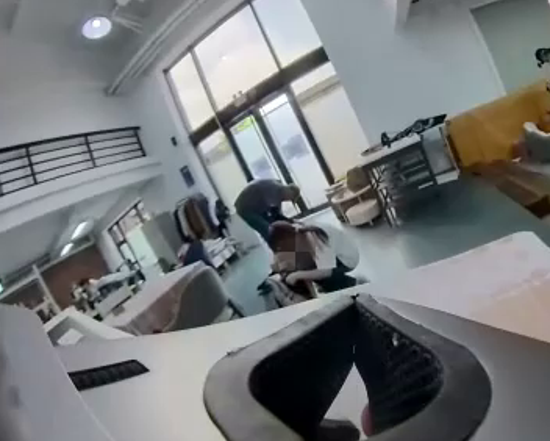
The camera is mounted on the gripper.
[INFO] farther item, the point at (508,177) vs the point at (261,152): The point at (261,152)
